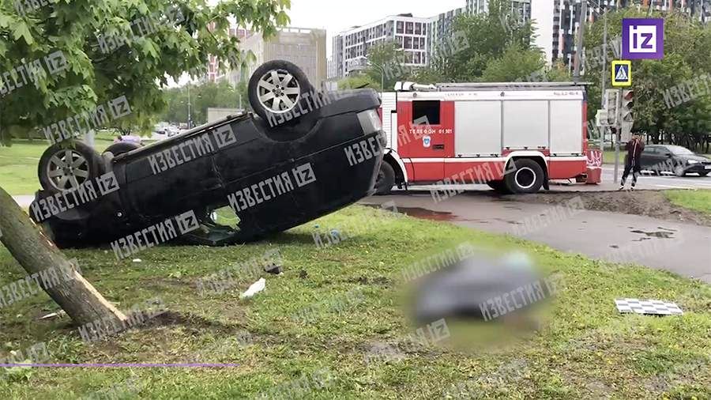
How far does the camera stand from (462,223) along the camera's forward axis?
38.6 feet

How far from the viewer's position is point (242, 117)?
8414mm

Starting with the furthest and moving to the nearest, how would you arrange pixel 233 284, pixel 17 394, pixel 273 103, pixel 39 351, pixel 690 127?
pixel 690 127, pixel 273 103, pixel 233 284, pixel 39 351, pixel 17 394

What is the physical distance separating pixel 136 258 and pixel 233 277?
1.86 metres

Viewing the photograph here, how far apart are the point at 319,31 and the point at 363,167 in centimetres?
4188

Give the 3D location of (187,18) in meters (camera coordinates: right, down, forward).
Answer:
(-1.87, -2.02, 7.34)

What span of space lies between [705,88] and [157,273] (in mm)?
47281

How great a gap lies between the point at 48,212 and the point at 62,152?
805 mm

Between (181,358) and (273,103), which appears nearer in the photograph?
(181,358)

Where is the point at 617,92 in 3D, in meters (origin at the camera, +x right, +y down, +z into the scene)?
(7.59, -3.13, 19.06)

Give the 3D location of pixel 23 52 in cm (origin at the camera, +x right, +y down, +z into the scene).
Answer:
(-222, -99, 440)

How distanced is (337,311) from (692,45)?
5145 cm

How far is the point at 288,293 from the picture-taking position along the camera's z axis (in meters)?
6.27

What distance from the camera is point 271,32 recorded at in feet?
24.9

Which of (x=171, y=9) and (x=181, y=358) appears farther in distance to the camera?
(x=171, y=9)

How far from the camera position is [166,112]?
7.99 m

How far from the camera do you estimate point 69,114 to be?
5.03 m

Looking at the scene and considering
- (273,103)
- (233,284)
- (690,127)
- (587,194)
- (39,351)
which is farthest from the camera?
(690,127)

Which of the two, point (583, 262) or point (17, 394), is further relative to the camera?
point (583, 262)

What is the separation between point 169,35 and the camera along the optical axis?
6.86 m

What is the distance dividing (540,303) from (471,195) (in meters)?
11.5

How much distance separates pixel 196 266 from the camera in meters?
7.66

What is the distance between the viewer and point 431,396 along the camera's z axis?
3.96 meters
